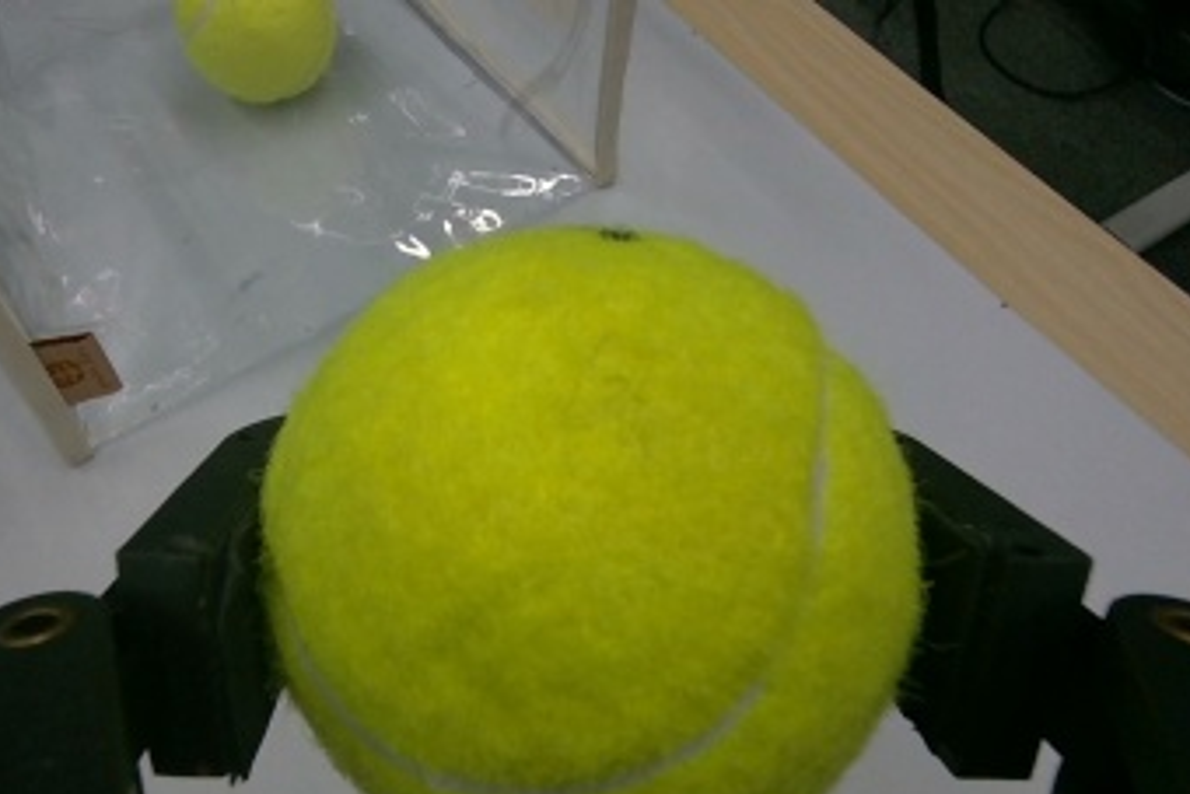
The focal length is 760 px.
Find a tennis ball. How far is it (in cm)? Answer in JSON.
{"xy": [589, 585], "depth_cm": 5.6}
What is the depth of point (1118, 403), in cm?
29.3
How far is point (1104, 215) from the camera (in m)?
1.20
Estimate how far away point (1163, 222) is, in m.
1.16
